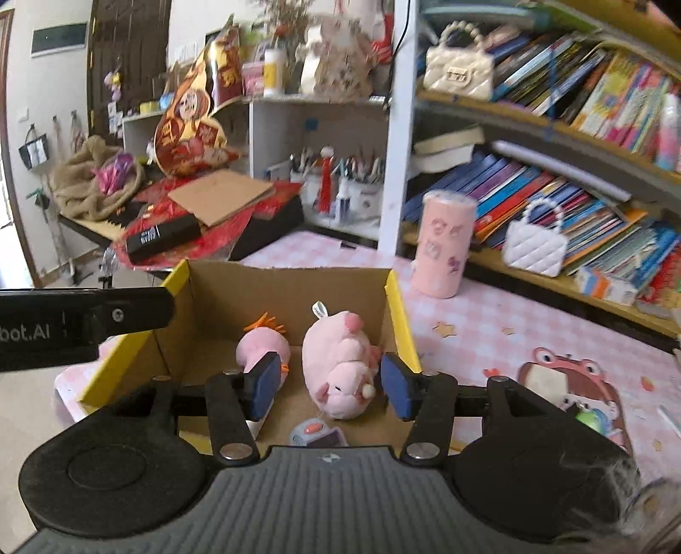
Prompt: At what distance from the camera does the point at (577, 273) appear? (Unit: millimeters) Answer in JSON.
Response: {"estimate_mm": 498}

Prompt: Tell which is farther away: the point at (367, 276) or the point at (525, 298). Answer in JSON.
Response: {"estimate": "point at (525, 298)"}

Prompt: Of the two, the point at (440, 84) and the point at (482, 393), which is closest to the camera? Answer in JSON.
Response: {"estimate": "point at (482, 393)"}

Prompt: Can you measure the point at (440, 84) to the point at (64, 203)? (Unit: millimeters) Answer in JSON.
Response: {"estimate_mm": 1156}

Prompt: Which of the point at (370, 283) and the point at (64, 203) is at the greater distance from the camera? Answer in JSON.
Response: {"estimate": "point at (64, 203)"}

